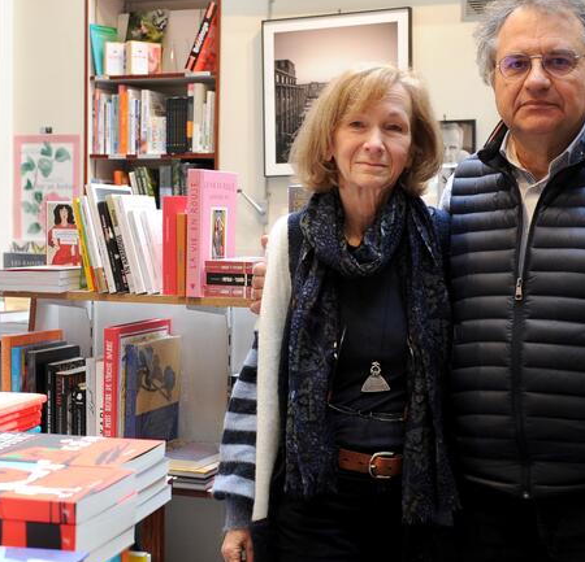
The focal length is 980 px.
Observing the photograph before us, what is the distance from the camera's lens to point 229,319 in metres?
2.88

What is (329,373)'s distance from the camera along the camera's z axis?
162 centimetres

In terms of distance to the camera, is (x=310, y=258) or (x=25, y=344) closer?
(x=310, y=258)

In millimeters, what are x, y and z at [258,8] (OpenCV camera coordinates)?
(-161, -1275, 4585)

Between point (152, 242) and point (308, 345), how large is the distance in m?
1.24

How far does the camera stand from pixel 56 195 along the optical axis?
5078mm

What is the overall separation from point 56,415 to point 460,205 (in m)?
1.55

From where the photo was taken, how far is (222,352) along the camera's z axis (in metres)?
2.92

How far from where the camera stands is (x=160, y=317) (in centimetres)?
303

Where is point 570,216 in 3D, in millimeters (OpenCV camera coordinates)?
(448, -105, 1577)

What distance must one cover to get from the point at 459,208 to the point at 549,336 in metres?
0.31

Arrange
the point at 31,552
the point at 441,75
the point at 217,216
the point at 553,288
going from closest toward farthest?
the point at 31,552 < the point at 553,288 < the point at 217,216 < the point at 441,75

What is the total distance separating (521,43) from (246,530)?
95 centimetres

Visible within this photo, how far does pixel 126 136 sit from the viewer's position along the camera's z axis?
4.82 metres

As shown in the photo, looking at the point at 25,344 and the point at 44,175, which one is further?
the point at 44,175

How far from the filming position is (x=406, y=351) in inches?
63.7

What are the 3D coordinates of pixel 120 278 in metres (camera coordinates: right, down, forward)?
(-0.49, -0.01, 2.77)

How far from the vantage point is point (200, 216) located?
2671mm

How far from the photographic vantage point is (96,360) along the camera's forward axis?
2.81 m

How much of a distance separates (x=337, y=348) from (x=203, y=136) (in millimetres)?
3240

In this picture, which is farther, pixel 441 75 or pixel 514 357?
pixel 441 75

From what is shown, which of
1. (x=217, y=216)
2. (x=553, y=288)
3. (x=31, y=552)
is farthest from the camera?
(x=217, y=216)

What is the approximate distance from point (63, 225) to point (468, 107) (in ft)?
6.60
